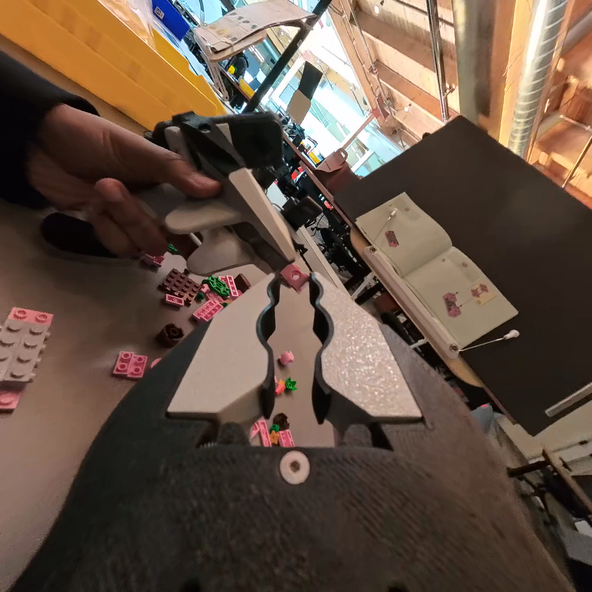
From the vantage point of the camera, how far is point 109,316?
0.575 feet

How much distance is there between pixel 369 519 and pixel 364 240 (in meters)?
0.434

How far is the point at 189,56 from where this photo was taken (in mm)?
1230

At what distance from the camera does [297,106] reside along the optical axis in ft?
8.265

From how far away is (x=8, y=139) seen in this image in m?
0.148

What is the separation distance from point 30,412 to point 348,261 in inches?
87.34

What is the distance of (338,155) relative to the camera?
7.512ft

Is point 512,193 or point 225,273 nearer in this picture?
point 225,273

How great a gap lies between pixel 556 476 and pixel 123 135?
500.7 cm

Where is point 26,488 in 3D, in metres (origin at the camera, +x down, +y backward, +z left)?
(0.081, -0.105, 0.114)

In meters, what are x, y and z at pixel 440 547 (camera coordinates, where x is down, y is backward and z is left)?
(0.041, -0.040, -0.023)

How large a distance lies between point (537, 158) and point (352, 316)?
6108 mm

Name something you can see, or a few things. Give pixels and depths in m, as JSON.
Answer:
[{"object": "large black board", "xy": [499, 249], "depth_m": 0.388}]

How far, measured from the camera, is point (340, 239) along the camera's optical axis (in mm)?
2168

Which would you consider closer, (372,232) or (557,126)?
(372,232)

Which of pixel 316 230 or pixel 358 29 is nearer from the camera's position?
pixel 316 230

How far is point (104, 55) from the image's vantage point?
1.070ft

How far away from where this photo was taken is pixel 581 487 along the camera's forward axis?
269.2cm
